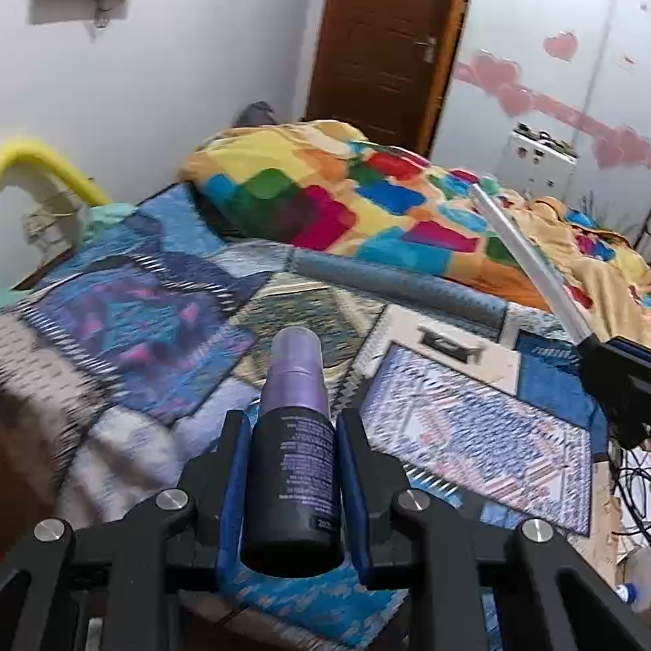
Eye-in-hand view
**Question:** In a pixel editor, which arrow, right or left, would you hold to drag a marker placed on the grey rolled tube near (400, 284) over to the small dark spray bottle near (292, 477)?
**Answer:** left

**Question:** Which way would you flick the grey rolled tube near (400, 284), left or right from the camera's view, to shrink its gap to the small dark spray bottle near (292, 477)?
**Answer:** left

**Question:** First claim: the grey rolled tube near (400, 284) is nearer the camera than the small dark spray bottle near (292, 477). Second claim: the small dark spray bottle near (292, 477) is nearer the camera than the grey rolled tube near (400, 284). Which is true, the second claim or the first claim?
**Answer:** the second claim

**Question:** For a time-of-flight sensor at the lens, would the small dark spray bottle near (292, 477) or the grey rolled tube near (400, 284) return its echo earlier? Answer the small dark spray bottle near (292, 477) or the grey rolled tube near (400, 284).
**Answer:** the small dark spray bottle

**Question:** Ranking the objects by how close they appear to the image's bottom edge, closest first, does the grey rolled tube near (400, 284) rank above the small dark spray bottle near (292, 477)?
**Answer:** no

